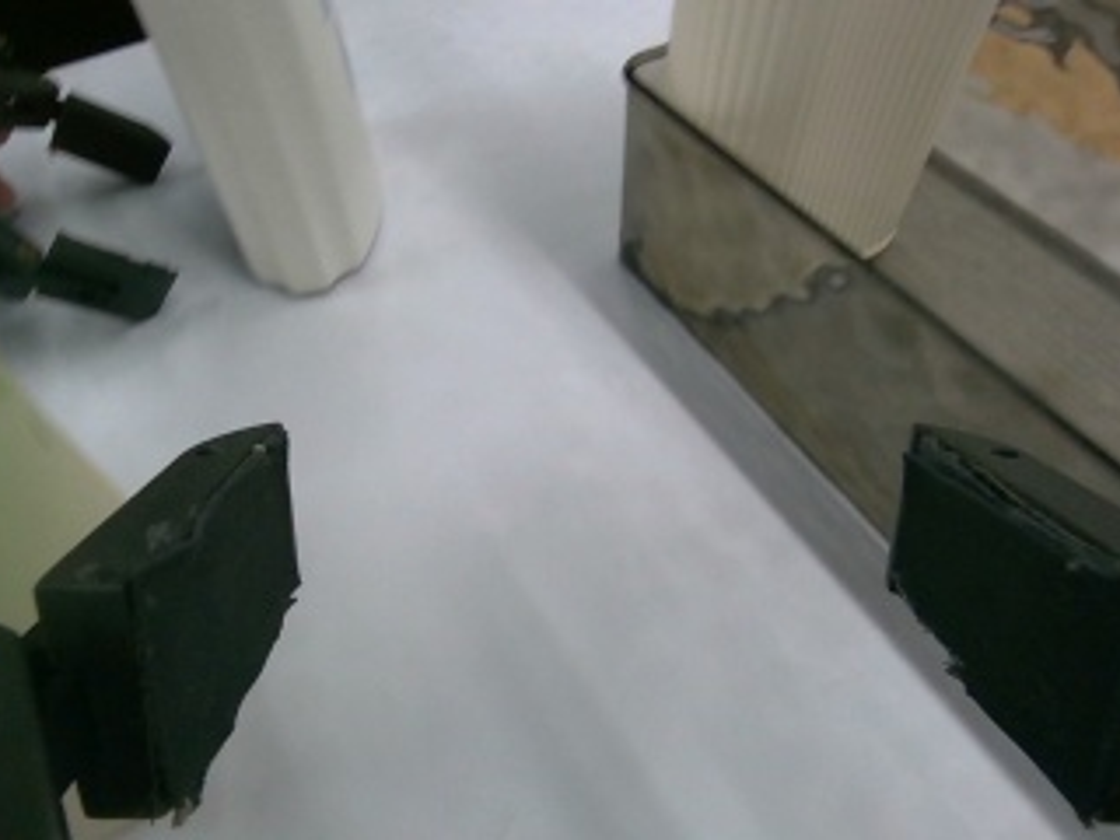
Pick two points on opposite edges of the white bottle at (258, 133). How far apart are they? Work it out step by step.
True span ~ 5.3 cm
Opposite edges: (205, 157), (352, 92)
Apparent span = sqrt((352 - 205)**2 + (157 - 92)**2) = 161 px
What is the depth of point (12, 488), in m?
0.121
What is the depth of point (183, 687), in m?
0.069
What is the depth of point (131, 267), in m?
0.259
